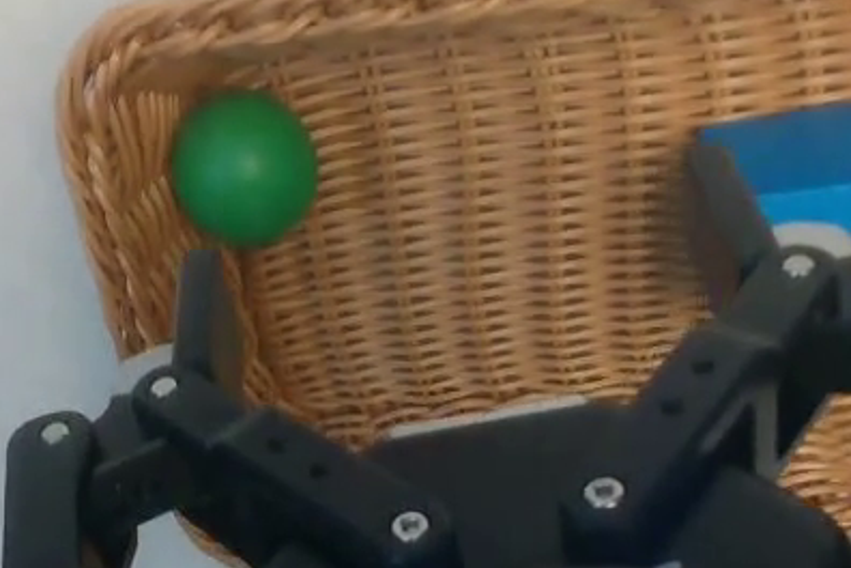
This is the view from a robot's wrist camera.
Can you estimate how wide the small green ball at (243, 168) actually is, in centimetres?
About 4 centimetres
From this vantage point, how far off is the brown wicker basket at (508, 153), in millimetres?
About 397 millimetres
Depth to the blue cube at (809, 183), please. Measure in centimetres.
About 34 centimetres
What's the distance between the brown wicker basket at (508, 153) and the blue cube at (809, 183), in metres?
About 0.09 metres
